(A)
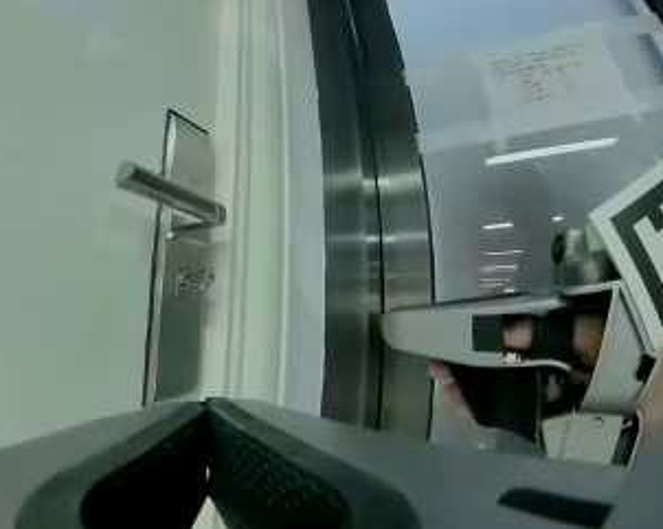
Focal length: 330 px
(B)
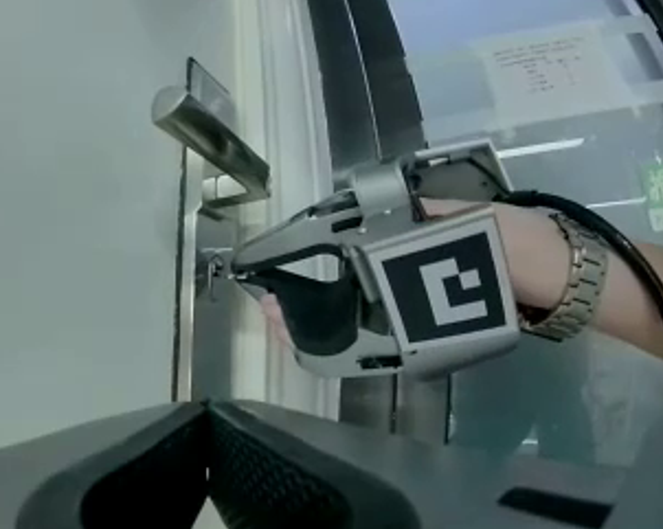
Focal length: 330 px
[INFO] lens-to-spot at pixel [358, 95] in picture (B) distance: 0.730 m
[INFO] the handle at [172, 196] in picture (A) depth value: 0.252 m
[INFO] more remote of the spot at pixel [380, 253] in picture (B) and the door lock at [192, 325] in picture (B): The door lock at [192, 325] in picture (B)
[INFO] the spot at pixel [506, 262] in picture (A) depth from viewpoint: 0.669 m
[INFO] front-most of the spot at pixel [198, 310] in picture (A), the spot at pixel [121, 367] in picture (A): The spot at pixel [121, 367] in picture (A)
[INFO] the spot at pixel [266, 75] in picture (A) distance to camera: 0.466 m
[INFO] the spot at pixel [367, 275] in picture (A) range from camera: 0.714 m
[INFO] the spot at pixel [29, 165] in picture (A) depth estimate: 0.178 m
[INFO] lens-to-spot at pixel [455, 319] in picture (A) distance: 0.178 m
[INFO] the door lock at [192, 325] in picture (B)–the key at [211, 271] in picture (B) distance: 0.048 m
